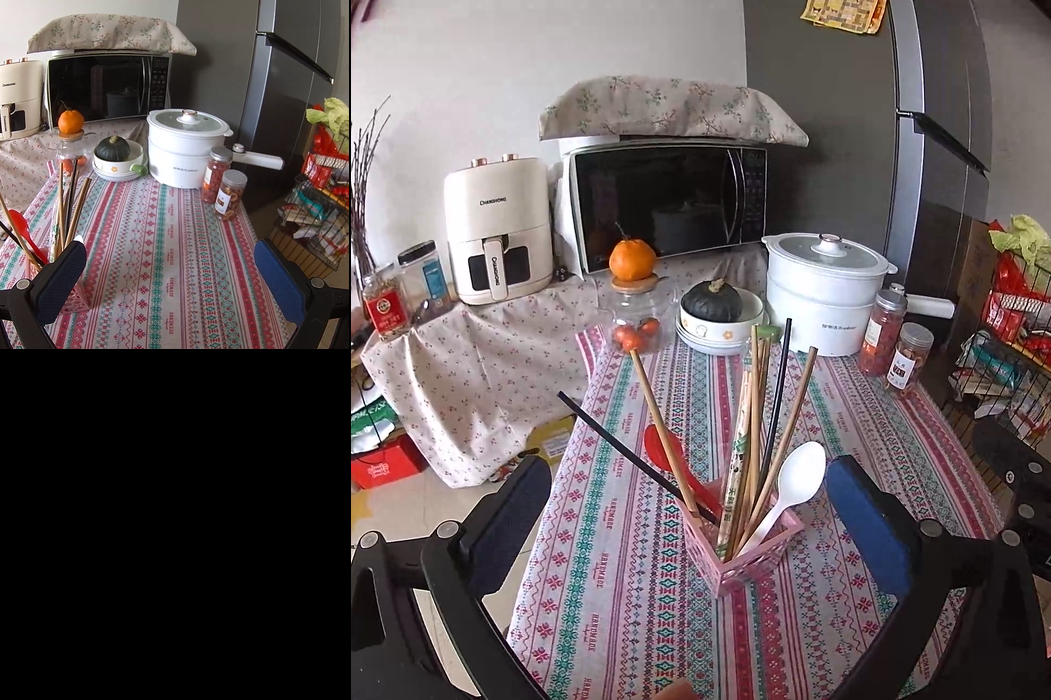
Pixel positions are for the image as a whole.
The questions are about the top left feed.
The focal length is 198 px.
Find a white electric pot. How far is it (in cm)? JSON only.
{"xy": [184, 148], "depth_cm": 49.7}
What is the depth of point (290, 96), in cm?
68.3
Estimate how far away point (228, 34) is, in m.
0.611
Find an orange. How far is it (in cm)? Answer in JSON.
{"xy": [71, 121], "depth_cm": 51.8}
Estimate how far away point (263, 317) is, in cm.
26.2
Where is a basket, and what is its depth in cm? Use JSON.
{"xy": [74, 300], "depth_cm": 23.0}
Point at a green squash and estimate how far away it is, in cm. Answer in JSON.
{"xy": [117, 158], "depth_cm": 55.3}
